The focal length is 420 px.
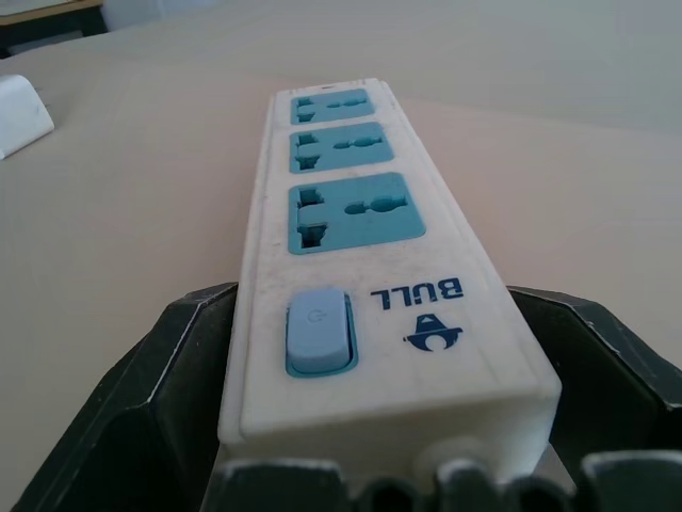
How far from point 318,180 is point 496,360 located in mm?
68

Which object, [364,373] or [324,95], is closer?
[364,373]

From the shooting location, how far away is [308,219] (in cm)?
10.1

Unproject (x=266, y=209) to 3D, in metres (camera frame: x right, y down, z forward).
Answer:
(-0.017, -0.012, 0.106)

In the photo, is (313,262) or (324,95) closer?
(313,262)

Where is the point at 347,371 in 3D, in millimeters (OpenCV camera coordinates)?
(2, 18, 67)

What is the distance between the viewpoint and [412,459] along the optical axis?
67mm

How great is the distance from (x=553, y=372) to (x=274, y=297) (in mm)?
50

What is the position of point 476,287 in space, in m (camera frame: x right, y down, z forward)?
(0.026, 0.006, 0.078)

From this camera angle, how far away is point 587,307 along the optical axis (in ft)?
0.233

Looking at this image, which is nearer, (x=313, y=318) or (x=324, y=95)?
(x=313, y=318)

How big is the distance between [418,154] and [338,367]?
0.250 feet

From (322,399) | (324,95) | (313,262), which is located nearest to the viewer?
(322,399)

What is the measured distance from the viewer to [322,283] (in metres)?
0.082

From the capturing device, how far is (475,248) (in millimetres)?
87

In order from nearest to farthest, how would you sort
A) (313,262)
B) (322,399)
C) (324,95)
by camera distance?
(322,399), (313,262), (324,95)

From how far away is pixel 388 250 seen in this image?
8.8 cm

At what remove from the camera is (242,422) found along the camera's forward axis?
6.3 centimetres

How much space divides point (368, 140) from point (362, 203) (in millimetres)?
36

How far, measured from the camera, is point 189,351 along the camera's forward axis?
0.066m

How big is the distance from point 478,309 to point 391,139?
74 millimetres

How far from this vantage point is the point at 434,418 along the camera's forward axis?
0.063 metres

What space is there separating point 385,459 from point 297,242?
0.047 m
